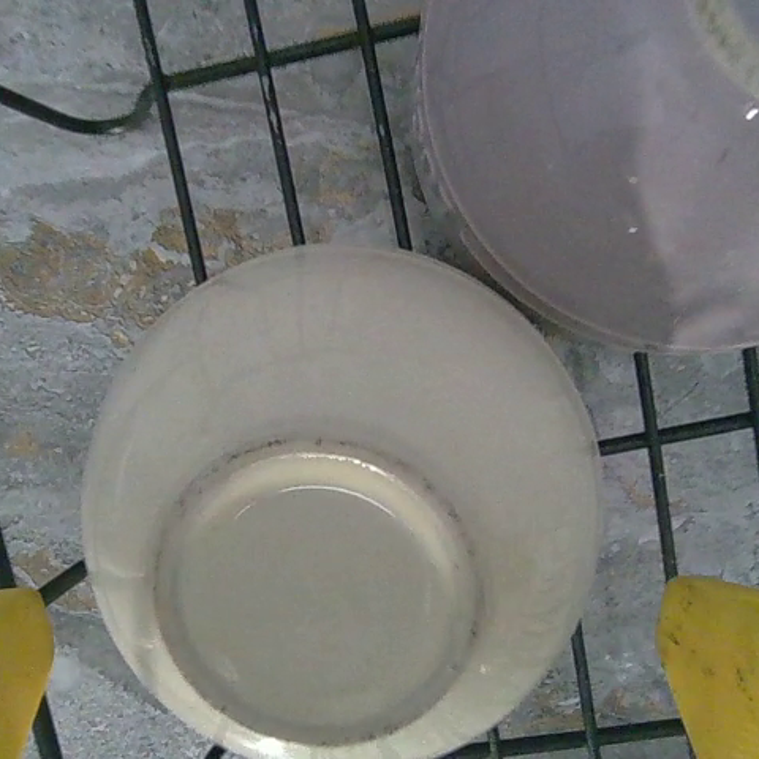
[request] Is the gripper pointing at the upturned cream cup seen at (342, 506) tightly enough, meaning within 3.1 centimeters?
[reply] Yes.
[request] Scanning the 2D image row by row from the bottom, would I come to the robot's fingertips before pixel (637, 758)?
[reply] No.
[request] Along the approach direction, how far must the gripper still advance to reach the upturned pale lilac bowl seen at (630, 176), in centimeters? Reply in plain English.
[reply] 2.8 centimeters along the approach axis.
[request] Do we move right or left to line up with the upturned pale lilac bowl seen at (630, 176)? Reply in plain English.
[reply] right
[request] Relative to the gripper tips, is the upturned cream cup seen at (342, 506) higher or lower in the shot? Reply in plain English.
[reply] The upturned cream cup seen at (342, 506) is higher in the shot.
